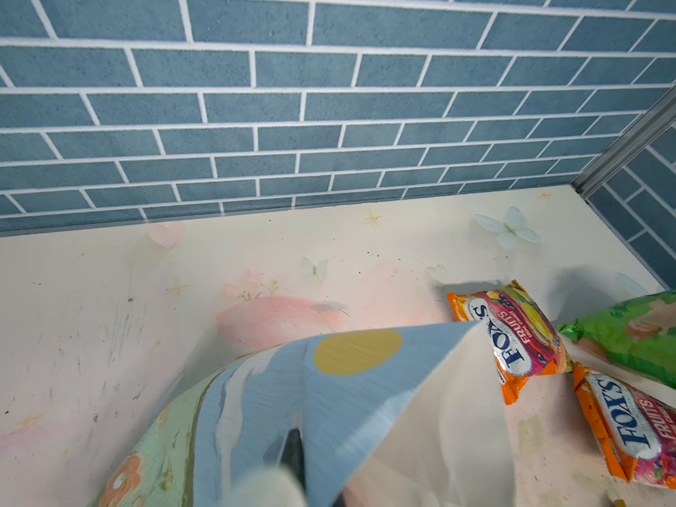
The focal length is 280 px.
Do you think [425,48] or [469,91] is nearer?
[425,48]

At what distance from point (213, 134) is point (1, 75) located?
0.674ft

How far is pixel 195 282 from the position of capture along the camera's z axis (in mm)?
377

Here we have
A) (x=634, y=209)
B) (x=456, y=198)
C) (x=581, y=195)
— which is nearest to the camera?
(x=456, y=198)

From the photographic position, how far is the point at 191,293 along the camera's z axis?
0.367m

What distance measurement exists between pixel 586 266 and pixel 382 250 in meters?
0.362

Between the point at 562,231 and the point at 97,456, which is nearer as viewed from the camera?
the point at 97,456

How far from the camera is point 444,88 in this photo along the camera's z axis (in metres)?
0.430

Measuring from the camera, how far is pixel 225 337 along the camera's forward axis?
0.344 m

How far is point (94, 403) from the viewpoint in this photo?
0.896 feet

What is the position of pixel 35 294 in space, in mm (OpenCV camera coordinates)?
(-396, 48, 322)

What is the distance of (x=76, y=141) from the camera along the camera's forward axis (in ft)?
1.065

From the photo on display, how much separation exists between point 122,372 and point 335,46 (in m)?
0.429

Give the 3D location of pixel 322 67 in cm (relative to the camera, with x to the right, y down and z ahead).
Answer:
(-2.2, -20.5, 35.7)

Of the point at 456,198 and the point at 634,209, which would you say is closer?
the point at 456,198

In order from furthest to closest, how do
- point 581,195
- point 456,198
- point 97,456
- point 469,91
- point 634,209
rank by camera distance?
point 581,195 > point 634,209 > point 456,198 > point 469,91 > point 97,456

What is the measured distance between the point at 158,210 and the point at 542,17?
0.572 meters

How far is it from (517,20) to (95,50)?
47.2 centimetres

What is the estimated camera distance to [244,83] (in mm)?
341

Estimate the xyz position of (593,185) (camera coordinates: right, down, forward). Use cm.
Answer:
(53.9, -13.1, 70.0)

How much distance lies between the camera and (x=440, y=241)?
0.514 metres

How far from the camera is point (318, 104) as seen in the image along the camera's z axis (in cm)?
38.9

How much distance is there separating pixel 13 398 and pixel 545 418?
625mm
